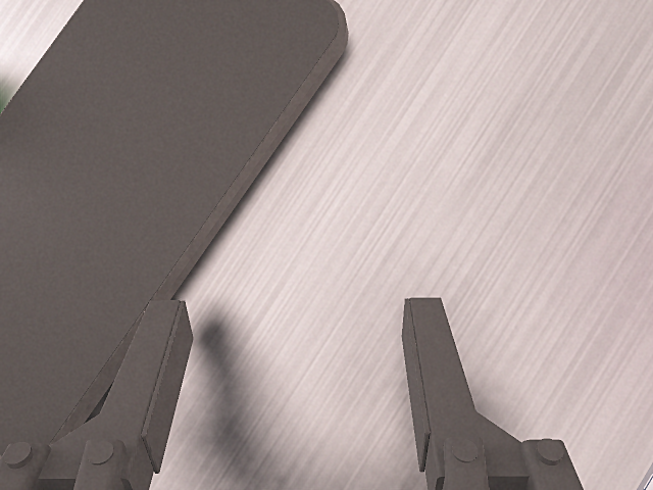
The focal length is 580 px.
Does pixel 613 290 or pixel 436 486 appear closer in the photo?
pixel 436 486

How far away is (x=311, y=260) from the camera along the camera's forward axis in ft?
0.516

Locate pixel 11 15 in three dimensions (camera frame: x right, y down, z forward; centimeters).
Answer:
(-9.8, -7.2, 18.2)

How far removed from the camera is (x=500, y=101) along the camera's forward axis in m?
0.157

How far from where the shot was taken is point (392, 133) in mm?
159

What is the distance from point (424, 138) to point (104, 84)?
0.091 metres

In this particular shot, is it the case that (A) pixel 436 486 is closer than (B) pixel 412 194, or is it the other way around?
(A) pixel 436 486

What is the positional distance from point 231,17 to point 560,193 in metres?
0.101

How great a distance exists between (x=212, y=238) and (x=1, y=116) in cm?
7.2

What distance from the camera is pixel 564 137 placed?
15.3 centimetres

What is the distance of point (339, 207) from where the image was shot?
158mm

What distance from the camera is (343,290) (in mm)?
155

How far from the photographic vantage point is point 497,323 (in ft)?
0.486

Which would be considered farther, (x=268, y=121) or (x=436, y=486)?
(x=268, y=121)

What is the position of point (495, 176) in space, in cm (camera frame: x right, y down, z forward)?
(4.4, -1.8, 15.4)

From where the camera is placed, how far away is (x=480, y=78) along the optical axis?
158 millimetres

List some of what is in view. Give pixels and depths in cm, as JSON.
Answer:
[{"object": "phone", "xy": [133, 177], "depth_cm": 15.9}]

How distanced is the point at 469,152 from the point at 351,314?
0.175ft
